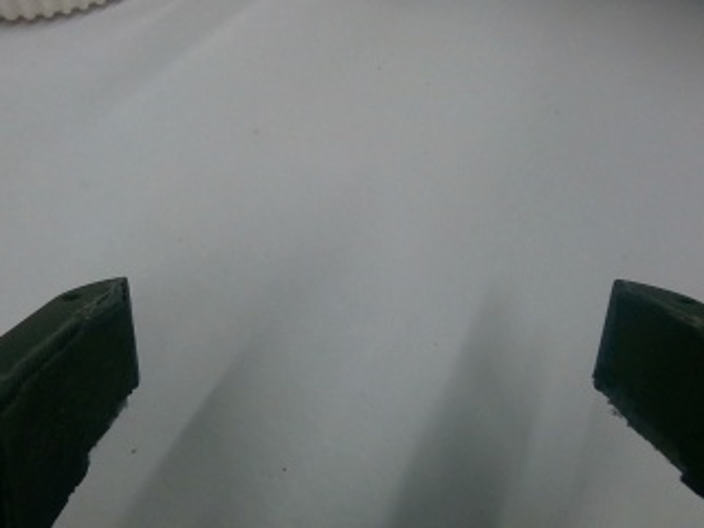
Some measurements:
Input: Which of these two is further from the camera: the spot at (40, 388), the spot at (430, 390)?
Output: The spot at (430, 390).
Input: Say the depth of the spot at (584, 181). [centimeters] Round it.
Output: Around 17 cm.
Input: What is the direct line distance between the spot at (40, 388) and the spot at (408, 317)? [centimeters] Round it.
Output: Around 10 cm.
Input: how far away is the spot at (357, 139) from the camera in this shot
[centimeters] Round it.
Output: Around 17 cm.
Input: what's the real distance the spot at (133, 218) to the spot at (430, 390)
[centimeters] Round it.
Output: Around 10 cm.
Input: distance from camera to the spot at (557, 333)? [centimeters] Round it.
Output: Around 14 cm.
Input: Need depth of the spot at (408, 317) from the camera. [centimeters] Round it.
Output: Around 14 cm.
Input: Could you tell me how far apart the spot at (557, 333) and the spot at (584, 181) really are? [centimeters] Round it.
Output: Around 6 cm.
